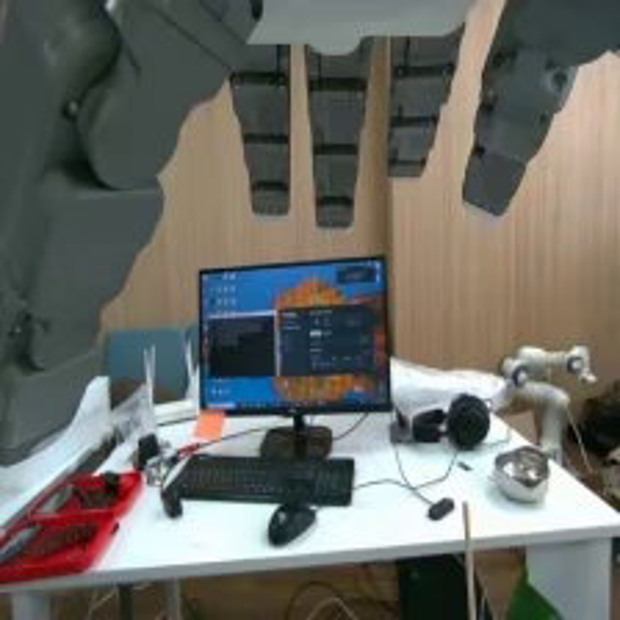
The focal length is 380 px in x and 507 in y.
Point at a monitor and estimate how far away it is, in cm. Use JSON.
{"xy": [297, 341], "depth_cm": 107.9}
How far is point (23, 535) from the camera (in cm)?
75.6
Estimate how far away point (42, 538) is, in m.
0.758
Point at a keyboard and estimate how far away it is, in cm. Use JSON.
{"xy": [217, 480], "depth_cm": 92.2}
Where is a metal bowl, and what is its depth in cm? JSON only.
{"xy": [521, 474], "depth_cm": 79.7}
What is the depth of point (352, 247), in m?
2.800
